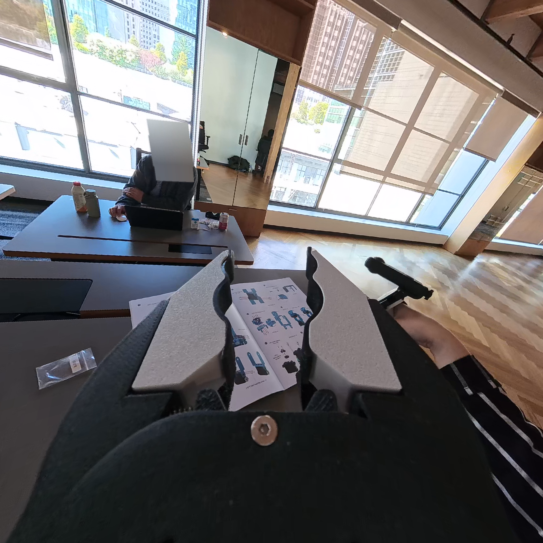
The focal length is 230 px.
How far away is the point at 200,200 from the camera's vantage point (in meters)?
2.80

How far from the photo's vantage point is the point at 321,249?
3.57 metres

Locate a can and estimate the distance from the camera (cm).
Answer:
(224, 221), 172.8 cm

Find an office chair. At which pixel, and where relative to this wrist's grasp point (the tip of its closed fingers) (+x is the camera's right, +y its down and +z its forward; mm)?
(202, 140), offset (-742, -1398, 2313)

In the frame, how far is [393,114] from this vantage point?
355.9 centimetres

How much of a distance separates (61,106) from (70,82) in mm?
266

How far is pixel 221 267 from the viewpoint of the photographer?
0.11 metres

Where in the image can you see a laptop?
(154, 217)

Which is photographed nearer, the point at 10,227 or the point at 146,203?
the point at 146,203

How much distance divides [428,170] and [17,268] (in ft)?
18.49

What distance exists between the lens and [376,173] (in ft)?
13.46

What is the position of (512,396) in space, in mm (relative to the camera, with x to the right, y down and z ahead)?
(2105, 1089, 1991)

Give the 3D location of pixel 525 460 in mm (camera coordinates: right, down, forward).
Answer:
(300, 224, 270)

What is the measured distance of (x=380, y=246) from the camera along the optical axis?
4.48 m

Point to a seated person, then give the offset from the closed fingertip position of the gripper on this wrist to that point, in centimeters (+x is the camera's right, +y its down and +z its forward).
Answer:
(155, 191), offset (-91.6, -62.2, 164.9)

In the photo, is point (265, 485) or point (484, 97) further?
point (484, 97)

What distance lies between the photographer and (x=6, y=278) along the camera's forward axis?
1.435 feet

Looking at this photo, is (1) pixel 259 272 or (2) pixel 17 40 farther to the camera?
(2) pixel 17 40

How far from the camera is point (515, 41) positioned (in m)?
3.18

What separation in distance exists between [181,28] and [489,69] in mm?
4210

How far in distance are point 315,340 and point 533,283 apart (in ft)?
24.05
